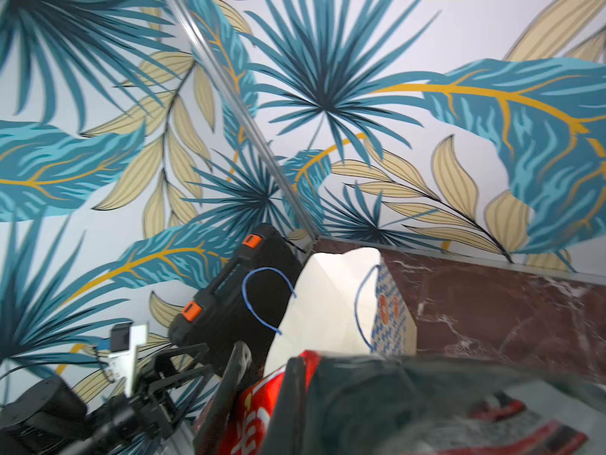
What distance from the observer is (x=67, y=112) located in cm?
54.7

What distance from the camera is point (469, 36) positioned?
0.412m

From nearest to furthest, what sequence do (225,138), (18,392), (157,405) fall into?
(157,405), (18,392), (225,138)

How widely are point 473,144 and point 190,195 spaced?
0.716 metres

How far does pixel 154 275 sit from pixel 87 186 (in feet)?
0.820

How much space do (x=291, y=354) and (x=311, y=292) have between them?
0.405 ft

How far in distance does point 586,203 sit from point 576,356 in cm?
26.4

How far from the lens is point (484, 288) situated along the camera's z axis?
61.8cm

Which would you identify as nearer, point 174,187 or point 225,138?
point 174,187

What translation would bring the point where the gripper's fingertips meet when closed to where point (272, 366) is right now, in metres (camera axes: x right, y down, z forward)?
(-0.055, 0.172, 0.346)

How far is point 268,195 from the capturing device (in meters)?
0.943

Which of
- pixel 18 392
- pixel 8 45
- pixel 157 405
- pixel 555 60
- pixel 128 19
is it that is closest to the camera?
pixel 157 405

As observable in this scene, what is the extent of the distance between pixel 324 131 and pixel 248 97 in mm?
272

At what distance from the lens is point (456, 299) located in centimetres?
63.3

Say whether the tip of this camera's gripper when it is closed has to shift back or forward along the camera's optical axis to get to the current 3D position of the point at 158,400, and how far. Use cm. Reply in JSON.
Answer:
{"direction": "forward", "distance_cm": 24.9}

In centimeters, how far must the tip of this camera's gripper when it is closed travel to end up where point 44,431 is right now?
41.3

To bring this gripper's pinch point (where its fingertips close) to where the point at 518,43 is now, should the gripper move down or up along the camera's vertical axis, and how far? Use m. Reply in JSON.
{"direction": "up", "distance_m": 0.314}

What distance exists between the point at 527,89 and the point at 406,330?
460 millimetres

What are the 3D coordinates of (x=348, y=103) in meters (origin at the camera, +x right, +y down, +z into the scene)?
(0.111, -0.280, 0.612)

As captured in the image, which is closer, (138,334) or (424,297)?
(138,334)

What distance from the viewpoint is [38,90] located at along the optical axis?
514 mm

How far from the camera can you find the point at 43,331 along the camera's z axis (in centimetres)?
55.7

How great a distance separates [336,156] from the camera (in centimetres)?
74.7

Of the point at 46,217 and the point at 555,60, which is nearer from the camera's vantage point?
the point at 555,60

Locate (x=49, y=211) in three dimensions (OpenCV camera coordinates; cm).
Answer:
(-53.1, -3.2, 54.2)

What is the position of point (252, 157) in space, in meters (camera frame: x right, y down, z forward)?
(-0.173, -0.227, 0.883)

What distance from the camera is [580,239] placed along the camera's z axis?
20.30 inches
